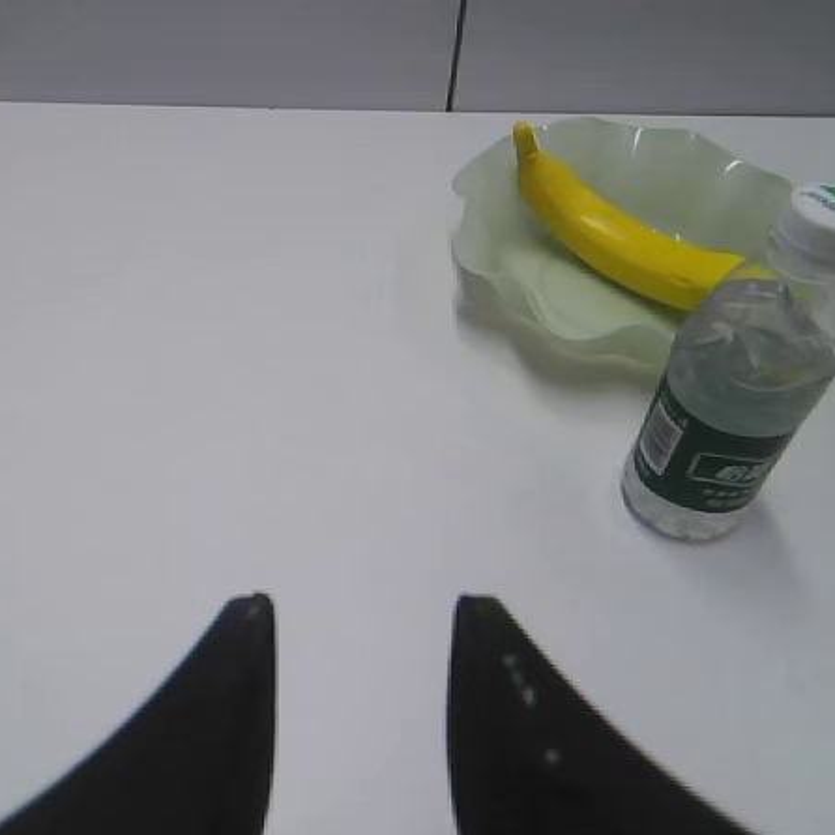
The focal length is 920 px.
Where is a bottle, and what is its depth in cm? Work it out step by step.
Position in the image: (755, 356)
Endpoints: (688, 318), (816, 402)
Apparent size = √((816 − 688)² + (402 − 318)²) = 153 px
Real size ≈ 5.9 cm
Distance = focal length × real size ÷ apparent size = 920 × 5.9 ÷ 153 = 35.5 cm
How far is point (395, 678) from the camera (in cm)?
37.7
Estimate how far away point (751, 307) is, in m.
0.354
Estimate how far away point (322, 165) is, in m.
0.644
